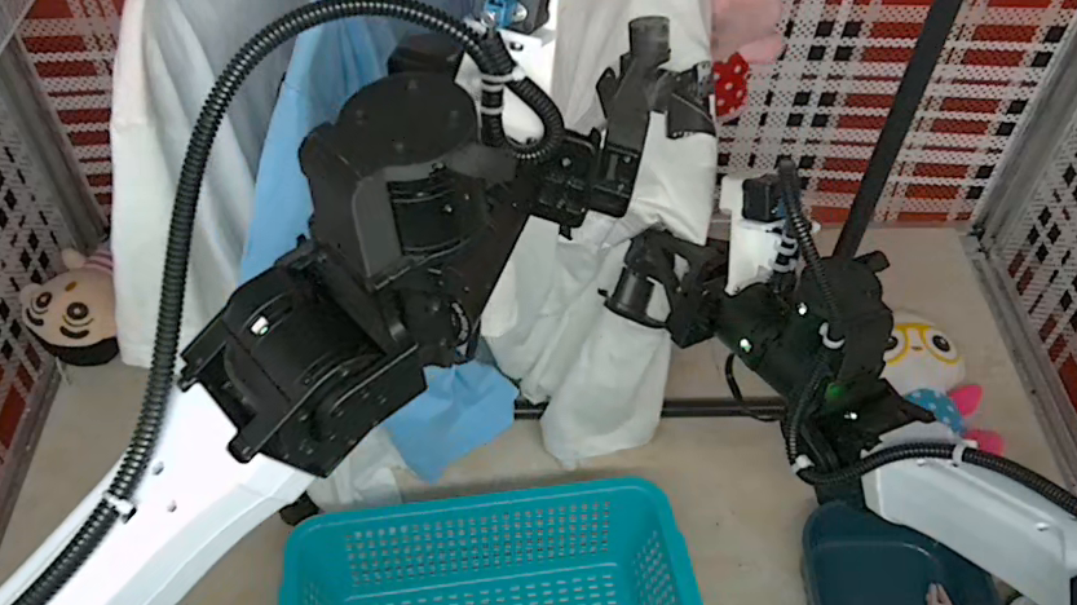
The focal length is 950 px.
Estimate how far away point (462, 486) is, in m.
0.994
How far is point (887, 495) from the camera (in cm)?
62.6
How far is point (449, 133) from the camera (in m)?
0.372
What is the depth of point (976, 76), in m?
1.110
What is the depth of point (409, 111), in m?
0.380
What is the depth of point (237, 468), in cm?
39.0
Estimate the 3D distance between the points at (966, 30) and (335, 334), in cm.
94.9
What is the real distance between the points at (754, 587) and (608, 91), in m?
0.503
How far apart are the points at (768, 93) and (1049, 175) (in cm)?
36.3
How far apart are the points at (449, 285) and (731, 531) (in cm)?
65.5
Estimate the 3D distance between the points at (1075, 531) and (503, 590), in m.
0.539
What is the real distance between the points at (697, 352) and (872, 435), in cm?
47.7
